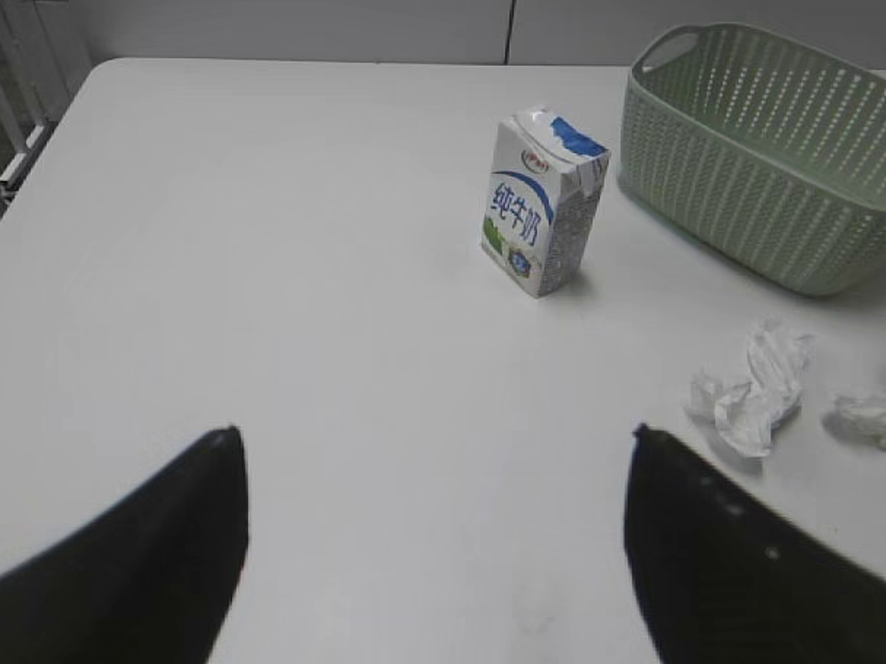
If this photo were flipped left-to-right, on which side would the paper at pixel <745, 409> appear, left or right? left
Which of the image's two halves, left or right, should you print if you want the basket at pixel <767, 203> out of the print? left
Would the horizontal pixel coordinate of the centre be larger than that of the paper at pixel <745, 409>? no
